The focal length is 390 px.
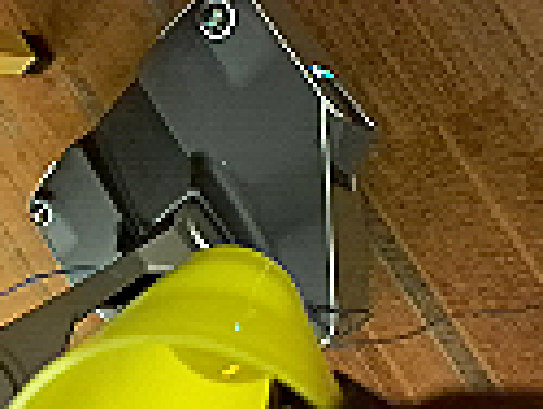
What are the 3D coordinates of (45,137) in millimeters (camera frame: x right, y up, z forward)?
(-651, 195, 1090)

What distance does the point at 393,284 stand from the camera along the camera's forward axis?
88.7 centimetres

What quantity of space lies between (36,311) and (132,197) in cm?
38.6

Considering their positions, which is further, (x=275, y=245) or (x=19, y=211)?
(x=19, y=211)

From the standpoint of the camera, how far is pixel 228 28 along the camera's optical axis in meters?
0.56

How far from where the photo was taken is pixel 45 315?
0.36 m

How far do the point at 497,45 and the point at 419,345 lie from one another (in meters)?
0.63

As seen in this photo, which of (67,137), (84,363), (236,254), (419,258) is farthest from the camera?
(67,137)

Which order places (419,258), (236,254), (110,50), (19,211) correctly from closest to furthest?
(236,254)
(419,258)
(110,50)
(19,211)

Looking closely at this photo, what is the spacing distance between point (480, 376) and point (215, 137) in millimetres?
780

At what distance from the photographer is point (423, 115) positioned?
0.77 m

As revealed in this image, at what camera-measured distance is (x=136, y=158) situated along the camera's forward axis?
2.341 feet

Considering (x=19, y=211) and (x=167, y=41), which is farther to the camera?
(x=19, y=211)

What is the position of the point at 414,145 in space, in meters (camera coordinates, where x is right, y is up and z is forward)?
(0.281, 0.116, 0.792)

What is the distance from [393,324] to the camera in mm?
914

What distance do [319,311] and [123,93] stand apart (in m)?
0.52

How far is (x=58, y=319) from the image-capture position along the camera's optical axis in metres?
0.37

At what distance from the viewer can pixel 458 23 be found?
0.71 m

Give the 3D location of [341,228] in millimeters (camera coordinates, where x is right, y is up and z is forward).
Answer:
(102, -35, 587)

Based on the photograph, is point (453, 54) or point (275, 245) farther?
point (453, 54)

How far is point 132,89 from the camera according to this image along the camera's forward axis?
2.300 feet

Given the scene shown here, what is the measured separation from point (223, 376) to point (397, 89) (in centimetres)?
73.7

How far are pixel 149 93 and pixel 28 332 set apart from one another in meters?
0.42
